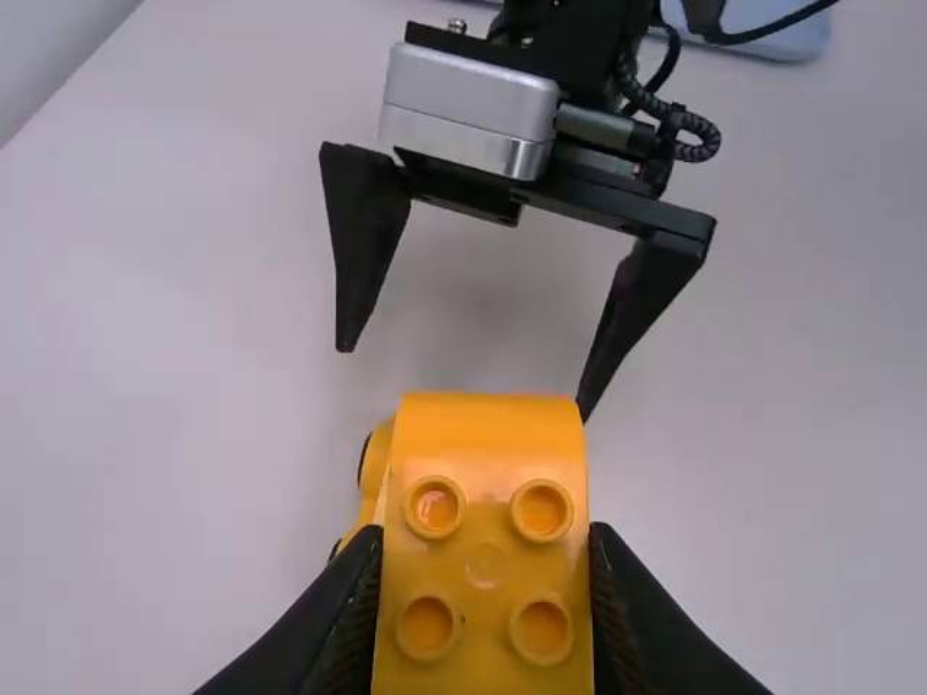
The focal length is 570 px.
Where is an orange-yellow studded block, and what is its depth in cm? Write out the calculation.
Position in the image: (484, 587)
Opposite edges: (386, 544), (585, 544)
Size in the image = 585 - 386 = 199 px
Actual size ≈ 3.1 cm
Distance = focal length · actual size / size in the image = 570 · 3.1 / 199 = 8.9 cm
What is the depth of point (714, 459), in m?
0.275
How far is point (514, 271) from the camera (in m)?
0.324
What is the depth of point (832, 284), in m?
0.328
